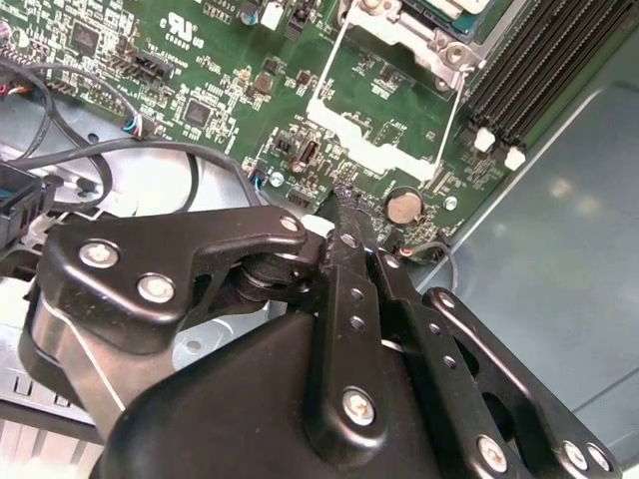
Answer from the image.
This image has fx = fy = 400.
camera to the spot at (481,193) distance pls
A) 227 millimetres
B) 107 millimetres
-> A)
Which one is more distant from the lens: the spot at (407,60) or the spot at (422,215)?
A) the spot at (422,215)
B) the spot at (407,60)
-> A)
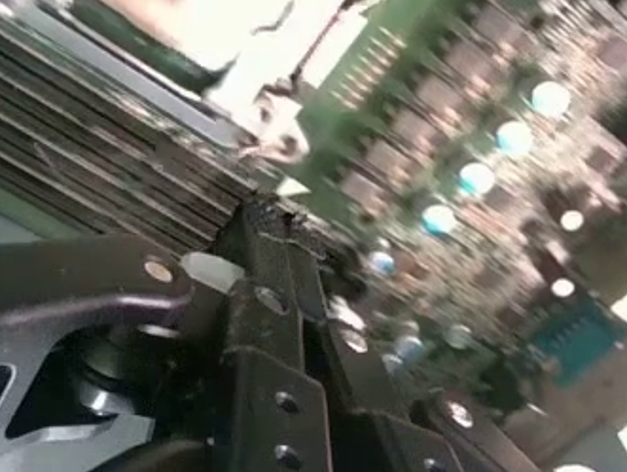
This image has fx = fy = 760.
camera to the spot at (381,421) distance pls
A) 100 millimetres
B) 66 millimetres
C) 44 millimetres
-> A)
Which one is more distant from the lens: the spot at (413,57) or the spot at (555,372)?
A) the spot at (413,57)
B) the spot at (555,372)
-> B)
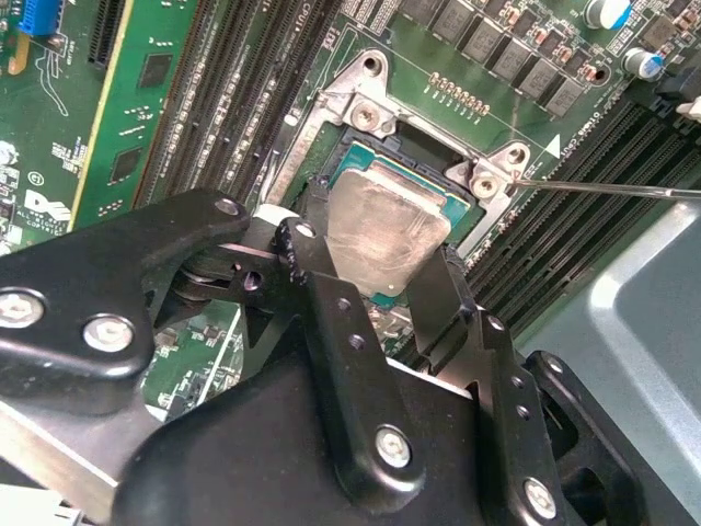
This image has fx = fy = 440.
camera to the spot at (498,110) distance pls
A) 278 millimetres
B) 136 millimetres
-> B)
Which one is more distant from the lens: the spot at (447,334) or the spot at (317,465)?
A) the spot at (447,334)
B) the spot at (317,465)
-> A)
